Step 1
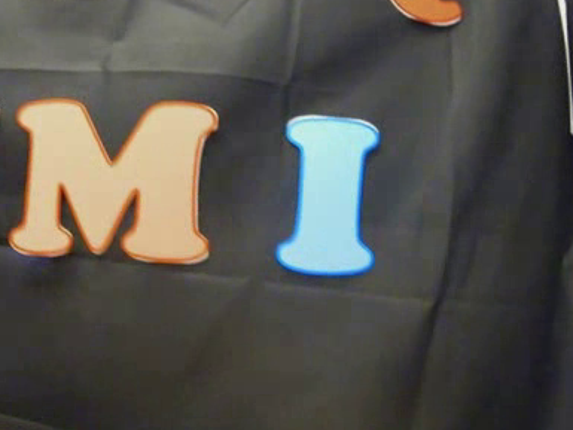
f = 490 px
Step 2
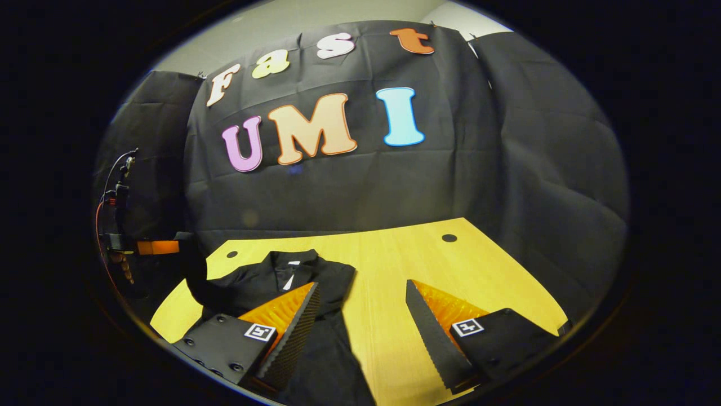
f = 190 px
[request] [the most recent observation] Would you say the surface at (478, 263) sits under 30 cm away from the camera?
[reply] No
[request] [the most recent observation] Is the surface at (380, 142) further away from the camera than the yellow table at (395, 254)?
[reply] Yes
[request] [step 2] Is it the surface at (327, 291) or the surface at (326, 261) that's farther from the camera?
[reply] The surface at (326, 261)
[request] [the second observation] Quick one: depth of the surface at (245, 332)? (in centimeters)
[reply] 6 cm
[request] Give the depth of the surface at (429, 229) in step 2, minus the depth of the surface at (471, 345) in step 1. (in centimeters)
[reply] -18 cm
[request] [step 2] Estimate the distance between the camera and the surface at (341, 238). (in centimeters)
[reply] 70 cm
